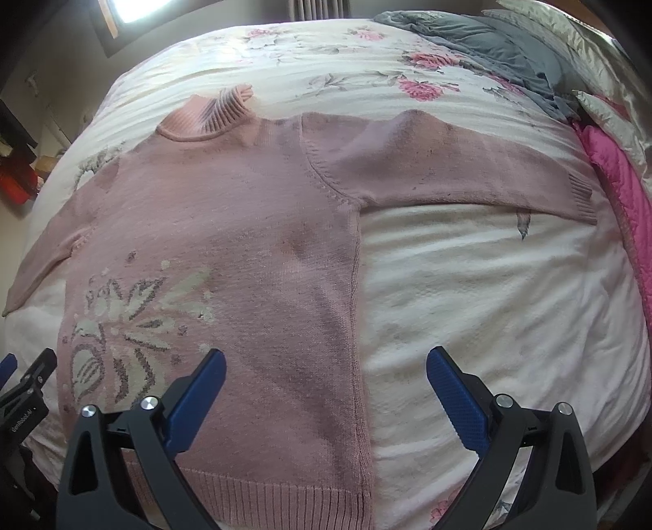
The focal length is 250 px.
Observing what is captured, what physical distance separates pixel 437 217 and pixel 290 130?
24.0 cm

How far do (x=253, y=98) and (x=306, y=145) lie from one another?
0.196 metres

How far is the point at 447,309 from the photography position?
0.774 feet

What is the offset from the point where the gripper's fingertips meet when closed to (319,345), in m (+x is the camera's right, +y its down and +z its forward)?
(-0.009, 0.028, 0.102)

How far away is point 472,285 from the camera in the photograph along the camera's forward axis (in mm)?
242

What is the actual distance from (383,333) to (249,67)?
0.631 m

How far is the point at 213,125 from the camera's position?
31.4 cm

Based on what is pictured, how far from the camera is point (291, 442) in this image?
20.2 centimetres

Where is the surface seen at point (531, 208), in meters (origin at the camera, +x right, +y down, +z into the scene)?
(0.298, -0.099, 0.264)

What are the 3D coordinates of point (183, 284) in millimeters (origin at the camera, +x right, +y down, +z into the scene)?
(-164, 8, 254)

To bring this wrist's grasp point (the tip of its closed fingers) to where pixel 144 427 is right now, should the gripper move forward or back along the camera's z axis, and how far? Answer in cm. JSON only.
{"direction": "back", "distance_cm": 7.9}

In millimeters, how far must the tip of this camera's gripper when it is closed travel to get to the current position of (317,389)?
113

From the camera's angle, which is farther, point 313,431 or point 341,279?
point 341,279

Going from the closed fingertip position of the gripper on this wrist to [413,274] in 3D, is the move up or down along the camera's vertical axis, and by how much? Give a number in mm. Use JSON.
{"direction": "up", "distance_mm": 40}

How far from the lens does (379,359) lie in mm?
226

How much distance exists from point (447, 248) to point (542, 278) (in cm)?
15.3

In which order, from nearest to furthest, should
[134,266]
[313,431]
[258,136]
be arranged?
[313,431] → [134,266] → [258,136]

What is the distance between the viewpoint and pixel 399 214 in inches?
10.75

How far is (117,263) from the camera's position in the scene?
0.799 feet

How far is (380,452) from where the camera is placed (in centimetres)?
19.5

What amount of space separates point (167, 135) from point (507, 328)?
553 mm

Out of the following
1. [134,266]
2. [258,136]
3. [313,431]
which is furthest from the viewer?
[258,136]

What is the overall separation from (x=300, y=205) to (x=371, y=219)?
0.084 m

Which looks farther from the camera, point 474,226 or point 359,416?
point 474,226

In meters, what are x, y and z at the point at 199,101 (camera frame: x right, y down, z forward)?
(-0.249, -0.341, 0.349)

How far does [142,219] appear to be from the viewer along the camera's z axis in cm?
26.9

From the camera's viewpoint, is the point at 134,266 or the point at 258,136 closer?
the point at 134,266
